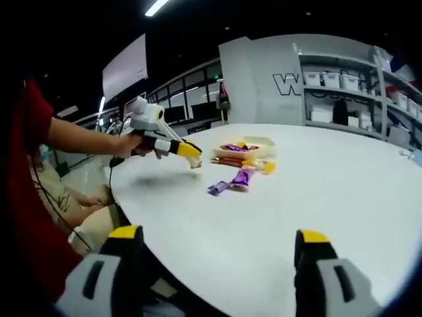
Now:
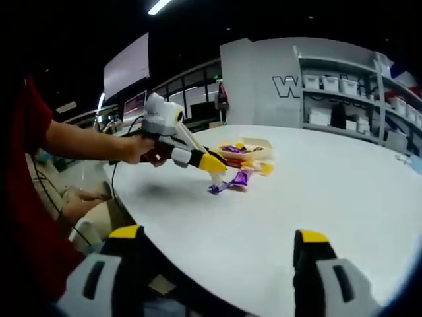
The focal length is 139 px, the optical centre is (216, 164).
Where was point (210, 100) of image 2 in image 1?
[211, 100]
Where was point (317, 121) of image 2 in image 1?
[319, 118]
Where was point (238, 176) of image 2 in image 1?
[239, 175]
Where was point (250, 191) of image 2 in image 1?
[251, 191]
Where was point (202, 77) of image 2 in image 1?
[202, 77]
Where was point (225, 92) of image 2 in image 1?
[226, 92]
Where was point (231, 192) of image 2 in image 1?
[232, 192]
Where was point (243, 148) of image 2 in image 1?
[244, 146]
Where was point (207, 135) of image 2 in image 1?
[207, 134]
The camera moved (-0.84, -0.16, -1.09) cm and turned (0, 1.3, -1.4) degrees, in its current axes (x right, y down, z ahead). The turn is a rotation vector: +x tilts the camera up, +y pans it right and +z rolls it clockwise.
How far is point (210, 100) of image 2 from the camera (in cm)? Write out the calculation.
Match in image 1: (211, 100)
Lens distortion: too large to triangulate
Estimated depth ≈ 354.3 cm
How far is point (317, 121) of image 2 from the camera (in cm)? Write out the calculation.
Match in image 1: (319, 118)
Lens distortion: too large to triangulate
Estimated depth ≈ 172.5 cm
